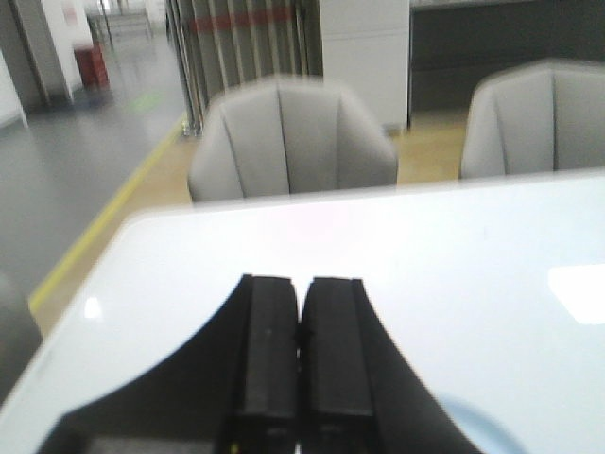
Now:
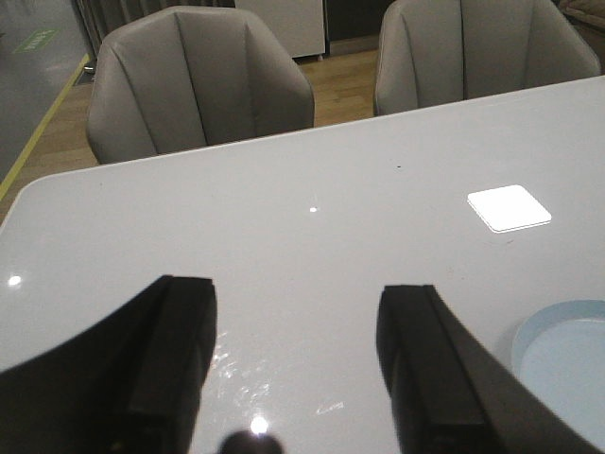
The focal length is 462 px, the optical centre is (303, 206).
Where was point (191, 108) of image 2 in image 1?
[281, 167]
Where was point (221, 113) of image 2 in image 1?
[308, 174]
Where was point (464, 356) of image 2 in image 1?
on the gripper
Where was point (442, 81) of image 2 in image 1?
[531, 158]
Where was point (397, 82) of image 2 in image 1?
[484, 156]
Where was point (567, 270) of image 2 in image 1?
out of view
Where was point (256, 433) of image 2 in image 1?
out of view
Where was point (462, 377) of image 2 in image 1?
on the gripper
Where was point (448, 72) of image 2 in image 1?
[538, 150]
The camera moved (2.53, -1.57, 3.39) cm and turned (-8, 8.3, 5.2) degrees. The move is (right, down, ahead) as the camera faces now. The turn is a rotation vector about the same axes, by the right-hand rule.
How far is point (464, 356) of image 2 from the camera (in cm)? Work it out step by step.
In image 1: it moves with the camera, so can't triangulate
Depth by eye ≈ 8.6 cm
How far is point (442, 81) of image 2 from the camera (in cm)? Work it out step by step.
In image 1: (531, 158)
Lens distortion: small
With the camera's turn undone = (531, 158) rotated by (8, -8.3, -5.2) degrees = (450, 79)
Shift in x = 450 - 442 = 8 px, too small to triangulate
Depth by eye ≈ 108.1 cm
